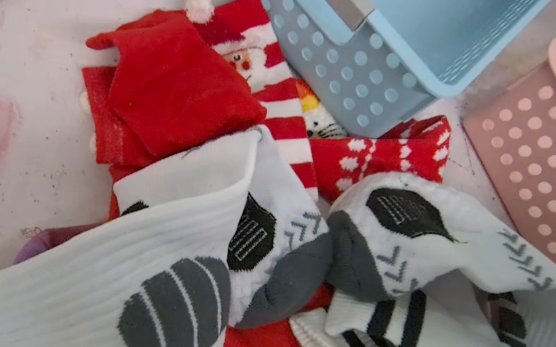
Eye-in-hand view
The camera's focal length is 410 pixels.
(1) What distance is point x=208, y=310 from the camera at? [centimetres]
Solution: 16.6 cm.
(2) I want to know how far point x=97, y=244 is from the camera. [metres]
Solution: 0.144 m.
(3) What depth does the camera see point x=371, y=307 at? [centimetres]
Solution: 24.1 cm.
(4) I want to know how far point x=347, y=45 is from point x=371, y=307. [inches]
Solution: 6.0 in.
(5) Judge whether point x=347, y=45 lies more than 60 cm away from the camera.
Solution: No.
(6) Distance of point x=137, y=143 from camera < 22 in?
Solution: Yes.
